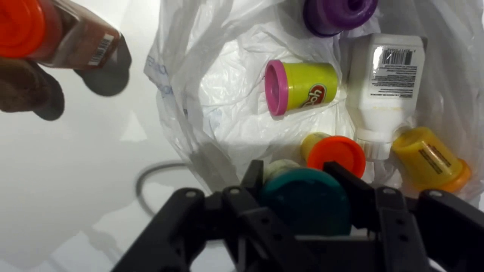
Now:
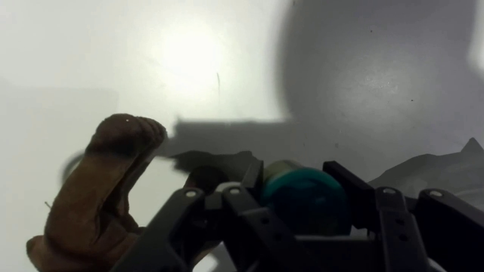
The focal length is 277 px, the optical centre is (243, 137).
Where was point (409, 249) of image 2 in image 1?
on the gripper
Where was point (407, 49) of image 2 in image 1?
out of view
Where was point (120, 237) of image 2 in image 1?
out of view
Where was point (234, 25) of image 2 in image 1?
out of view
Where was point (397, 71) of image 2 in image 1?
out of view
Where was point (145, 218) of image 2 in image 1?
out of view
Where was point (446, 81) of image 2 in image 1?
out of view
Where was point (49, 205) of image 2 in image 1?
out of view
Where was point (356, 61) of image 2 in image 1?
out of view
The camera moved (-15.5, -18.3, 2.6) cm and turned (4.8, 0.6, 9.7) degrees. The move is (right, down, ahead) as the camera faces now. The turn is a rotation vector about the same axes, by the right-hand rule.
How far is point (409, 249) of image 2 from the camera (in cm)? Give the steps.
Match in image 1: it moves with the camera, so can't triangulate
Estimated depth ≈ 8.1 cm
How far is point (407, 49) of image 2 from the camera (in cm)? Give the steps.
Match in image 1: out of view, so can't triangulate
Estimated depth ≈ 22.5 cm
